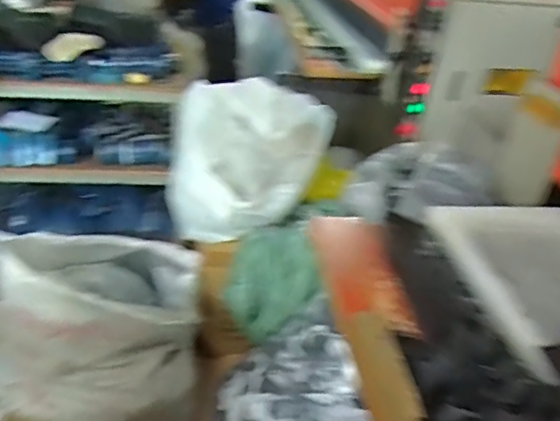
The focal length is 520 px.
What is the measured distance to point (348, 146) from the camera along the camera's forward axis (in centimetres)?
189.2

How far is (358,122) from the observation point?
182.4cm

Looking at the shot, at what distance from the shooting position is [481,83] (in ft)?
4.792

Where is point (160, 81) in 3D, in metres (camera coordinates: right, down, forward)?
(-0.379, -0.409, 1.642)

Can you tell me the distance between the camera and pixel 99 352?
1.511m

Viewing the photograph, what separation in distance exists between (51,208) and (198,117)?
60.6 cm

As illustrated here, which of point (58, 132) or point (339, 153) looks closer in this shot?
point (58, 132)

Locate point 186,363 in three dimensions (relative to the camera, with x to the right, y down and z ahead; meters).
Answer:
(-0.301, 0.489, 1.656)

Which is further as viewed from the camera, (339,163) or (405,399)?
(339,163)

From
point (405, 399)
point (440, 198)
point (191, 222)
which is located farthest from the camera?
point (191, 222)

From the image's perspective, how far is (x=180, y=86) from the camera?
5.766 feet

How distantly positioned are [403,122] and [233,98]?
1.837 ft

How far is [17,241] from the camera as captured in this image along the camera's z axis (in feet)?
5.017

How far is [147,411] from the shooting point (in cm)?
158.1

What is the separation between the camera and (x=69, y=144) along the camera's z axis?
157.1cm

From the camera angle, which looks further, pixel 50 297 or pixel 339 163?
pixel 339 163

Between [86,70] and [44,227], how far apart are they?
63.9 cm

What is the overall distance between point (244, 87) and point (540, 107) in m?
0.740

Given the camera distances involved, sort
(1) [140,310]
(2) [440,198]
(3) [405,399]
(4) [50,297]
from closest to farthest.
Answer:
(3) [405,399] → (2) [440,198] → (4) [50,297] → (1) [140,310]

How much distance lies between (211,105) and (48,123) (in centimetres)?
45.6

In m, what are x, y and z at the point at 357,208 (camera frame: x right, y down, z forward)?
(0.182, -0.005, 1.218)

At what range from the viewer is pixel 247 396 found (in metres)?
1.509

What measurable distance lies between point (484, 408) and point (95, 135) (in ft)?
4.589
